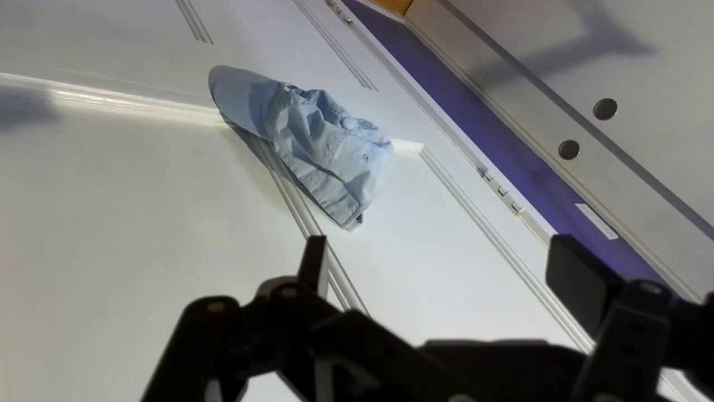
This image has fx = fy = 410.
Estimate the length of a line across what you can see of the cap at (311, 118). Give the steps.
Physical size: about 9.7 cm
Endpoints: (278, 155), (331, 97)
Size in pixels = sqrt((331 - 278)^2 + (155 - 97)^2) = 79 px
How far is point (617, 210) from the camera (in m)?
1.138
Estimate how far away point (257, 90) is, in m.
0.486
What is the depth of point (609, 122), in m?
1.145
